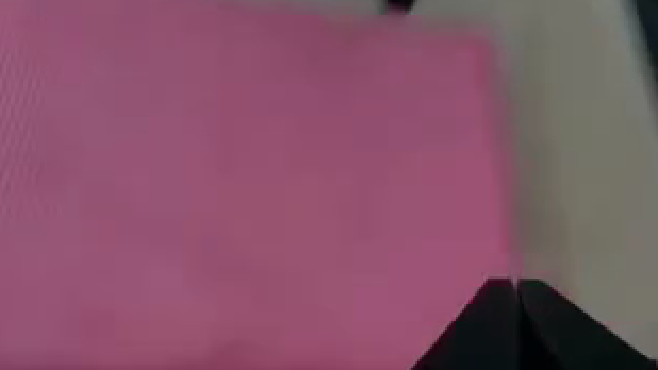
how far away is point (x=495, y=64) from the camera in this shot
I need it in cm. Estimated at 24.9 cm.
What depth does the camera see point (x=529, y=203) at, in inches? 8.6 in from the camera.
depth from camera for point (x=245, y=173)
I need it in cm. That's 20.6 cm.
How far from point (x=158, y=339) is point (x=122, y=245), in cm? approx 2.7 cm
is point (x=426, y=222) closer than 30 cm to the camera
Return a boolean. true
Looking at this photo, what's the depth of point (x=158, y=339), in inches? Approximately 7.0 in.
